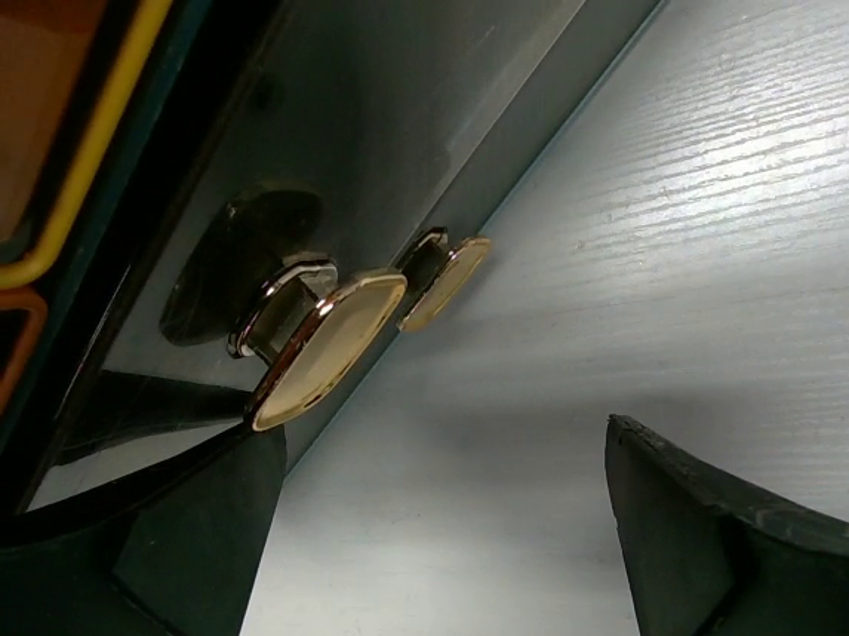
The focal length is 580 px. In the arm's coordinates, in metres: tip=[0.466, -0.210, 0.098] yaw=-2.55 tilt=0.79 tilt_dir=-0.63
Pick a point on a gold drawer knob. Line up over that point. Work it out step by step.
Gold drawer knob: at (329, 344)
Going straight down, the gripper lands at: (520, 374)
Gap right in the image: about -0.007 m
Gap up in the image: about 0.025 m
Image right, in the arm's axes = (cos(yaw), sin(yaw)) = (cos(-2.55), sin(-2.55)) = (-0.830, -0.558)
Image up, in the arm's axes = (-sin(yaw), cos(yaw)) = (0.558, -0.830)
Move = gap right * image right + gap up * image up = -0.007 * (-0.830, -0.558) + 0.025 * (0.558, -0.830) = (0.020, -0.017) m
Target = tip + move = (0.466, -0.210) + (0.020, -0.017) = (0.486, -0.227) m
Distance to move = sqrt(0.020^2 + (-0.017)^2) = 0.026 m
Lined up already (within 0.02 m)? 0.026 >= 0.02, so no
